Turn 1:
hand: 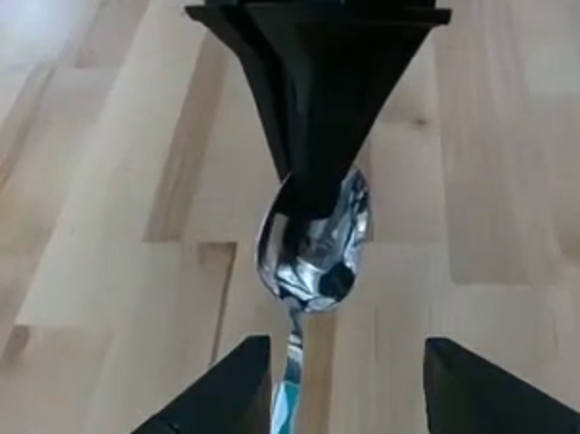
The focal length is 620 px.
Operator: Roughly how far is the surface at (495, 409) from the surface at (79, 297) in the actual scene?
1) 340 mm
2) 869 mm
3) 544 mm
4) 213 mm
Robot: 4
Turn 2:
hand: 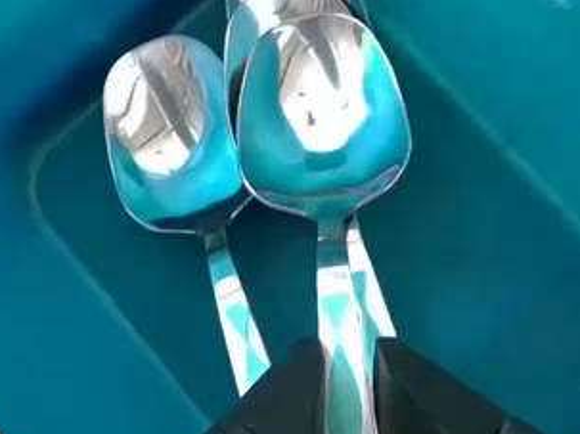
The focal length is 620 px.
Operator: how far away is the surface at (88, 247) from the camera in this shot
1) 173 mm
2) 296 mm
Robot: 1
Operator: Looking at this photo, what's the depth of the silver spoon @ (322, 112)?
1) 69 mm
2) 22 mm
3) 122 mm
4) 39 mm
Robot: 3
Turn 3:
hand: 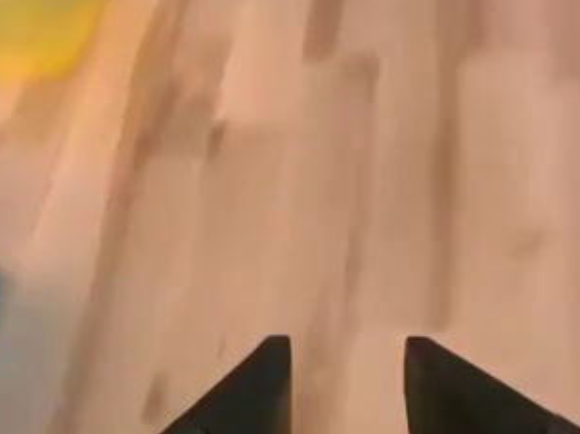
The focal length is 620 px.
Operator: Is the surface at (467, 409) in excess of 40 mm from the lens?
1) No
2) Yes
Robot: 2
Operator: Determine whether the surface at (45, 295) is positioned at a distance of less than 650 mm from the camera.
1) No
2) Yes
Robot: 2
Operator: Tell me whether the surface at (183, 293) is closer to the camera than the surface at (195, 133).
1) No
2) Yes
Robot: 2
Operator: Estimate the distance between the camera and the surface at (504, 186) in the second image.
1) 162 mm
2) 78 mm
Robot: 1
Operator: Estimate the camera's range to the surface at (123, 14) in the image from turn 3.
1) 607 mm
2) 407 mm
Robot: 2
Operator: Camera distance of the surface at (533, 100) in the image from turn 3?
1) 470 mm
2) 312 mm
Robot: 2
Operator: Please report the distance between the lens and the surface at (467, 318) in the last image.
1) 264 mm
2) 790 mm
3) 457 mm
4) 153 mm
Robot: 1
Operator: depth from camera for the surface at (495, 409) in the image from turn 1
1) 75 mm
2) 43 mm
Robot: 1
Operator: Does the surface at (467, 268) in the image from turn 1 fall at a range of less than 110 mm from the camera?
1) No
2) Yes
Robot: 1
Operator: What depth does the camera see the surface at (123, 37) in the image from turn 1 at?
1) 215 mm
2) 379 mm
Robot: 2
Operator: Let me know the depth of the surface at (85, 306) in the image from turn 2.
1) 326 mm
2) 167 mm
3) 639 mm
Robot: 2
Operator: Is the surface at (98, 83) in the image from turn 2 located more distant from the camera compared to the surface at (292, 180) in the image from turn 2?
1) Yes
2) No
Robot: 1
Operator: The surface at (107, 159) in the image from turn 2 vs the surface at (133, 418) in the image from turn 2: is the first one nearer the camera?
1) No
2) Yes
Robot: 1
